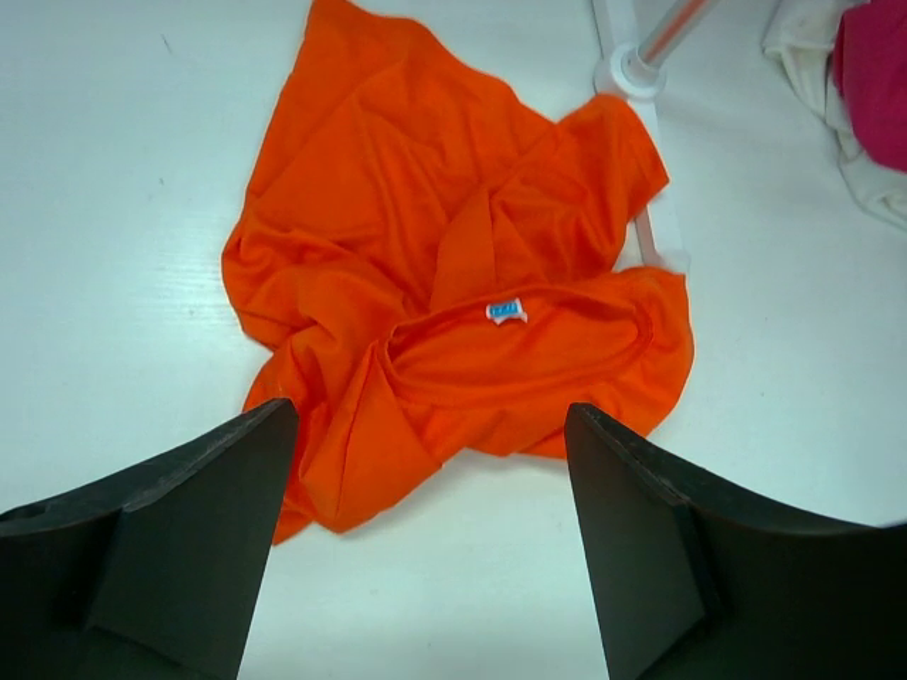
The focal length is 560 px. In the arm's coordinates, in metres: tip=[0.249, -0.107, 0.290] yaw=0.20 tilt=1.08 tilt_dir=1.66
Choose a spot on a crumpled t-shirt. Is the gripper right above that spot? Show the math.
Crumpled t-shirt: at (454, 242)
Going straight down, the gripper lands at: (372, 435)
Gap right in the image ~ 0.060 m
Gap up in the image ~ 0.146 m
Image right, in the arm's axes = (cos(yaw), sin(yaw)) = (cos(0.20), sin(0.20)) = (0.980, 0.199)
Image up, in the arm's axes = (-sin(yaw), cos(yaw)) = (-0.199, 0.980)
Move = gap right * image right + gap up * image up = 0.060 * (0.980, 0.199) + 0.146 * (-0.199, 0.980) = (0.030, 0.155) m
Target = tip + move = (0.249, -0.107) + (0.030, 0.155) = (0.279, 0.048) m
Distance to move = sqrt(0.030**2 + 0.155**2) = 0.158 m
Lined up (within 0.02 m)? 0.158 >= 0.02, so no
